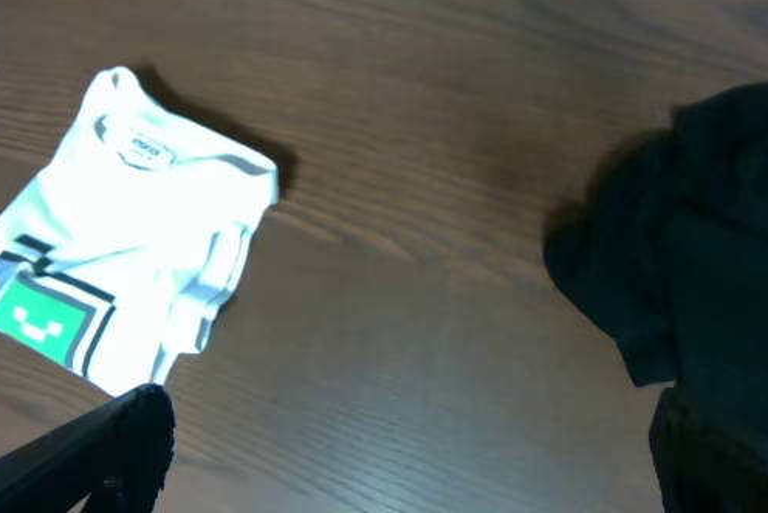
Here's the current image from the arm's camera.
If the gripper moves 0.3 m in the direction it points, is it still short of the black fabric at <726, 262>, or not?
No.

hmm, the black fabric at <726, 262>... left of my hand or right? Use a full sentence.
Relative to the end effector, the black fabric at <726, 262> falls on the right.

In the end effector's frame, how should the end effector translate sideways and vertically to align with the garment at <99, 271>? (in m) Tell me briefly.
The gripper should go 0.222 m left and 0.112 m down.

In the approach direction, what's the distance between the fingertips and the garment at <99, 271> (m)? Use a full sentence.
Ignoring sideways offset, the garment at <99, 271> is ahead of the fingertips along the gripper's pointing direction by 0.243 m.

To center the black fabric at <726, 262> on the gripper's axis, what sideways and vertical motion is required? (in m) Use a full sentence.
It's 0.219 m right and 0.094 m down in the gripper's frame.

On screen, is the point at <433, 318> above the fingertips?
Yes.

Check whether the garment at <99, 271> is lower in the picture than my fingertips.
No.

